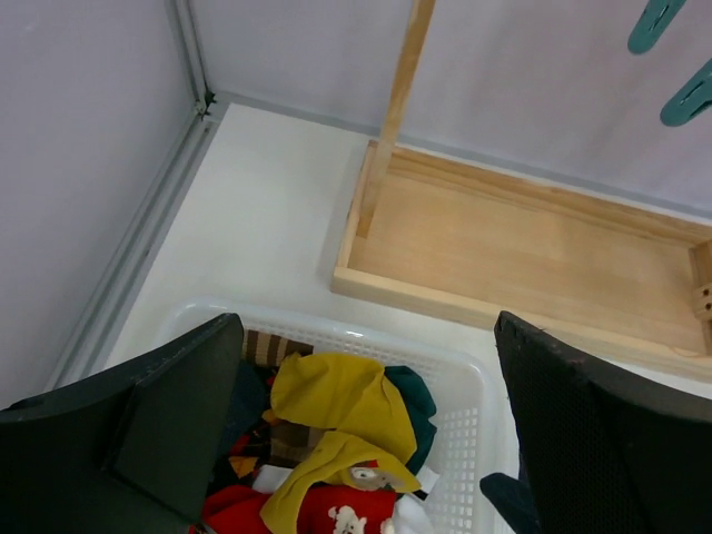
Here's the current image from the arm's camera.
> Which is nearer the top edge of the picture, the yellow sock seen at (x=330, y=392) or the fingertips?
the fingertips
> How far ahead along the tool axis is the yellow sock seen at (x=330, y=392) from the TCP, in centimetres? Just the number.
11.1
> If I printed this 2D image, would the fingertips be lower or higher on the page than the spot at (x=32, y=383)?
higher
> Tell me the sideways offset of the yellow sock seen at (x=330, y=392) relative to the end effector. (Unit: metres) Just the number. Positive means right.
-0.034
